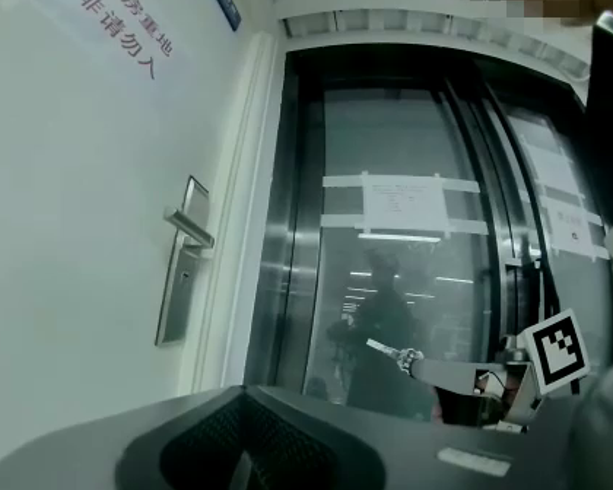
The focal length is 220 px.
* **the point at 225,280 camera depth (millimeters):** 455
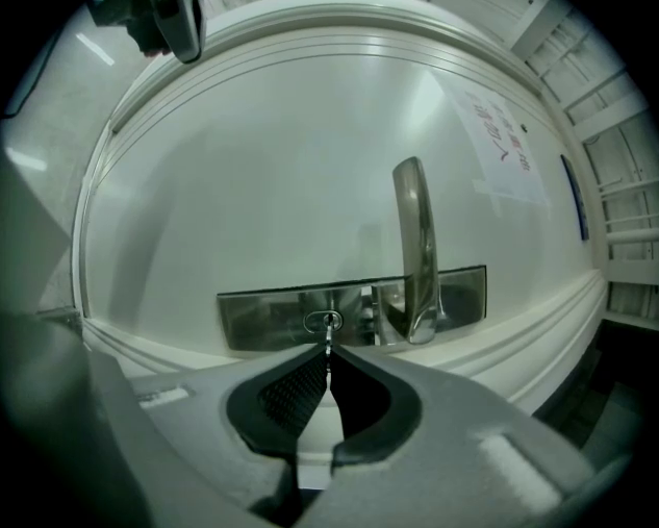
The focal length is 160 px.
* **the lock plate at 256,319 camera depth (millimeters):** 157
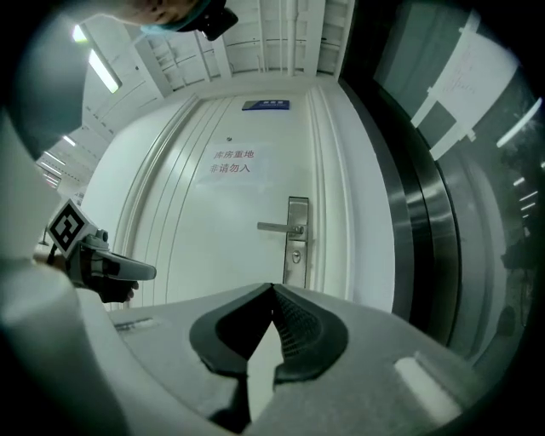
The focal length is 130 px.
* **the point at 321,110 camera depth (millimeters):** 541
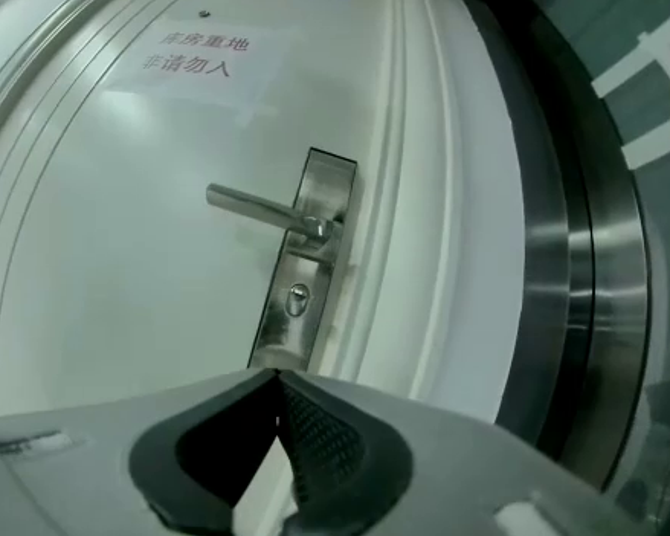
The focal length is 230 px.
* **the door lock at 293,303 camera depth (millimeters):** 264
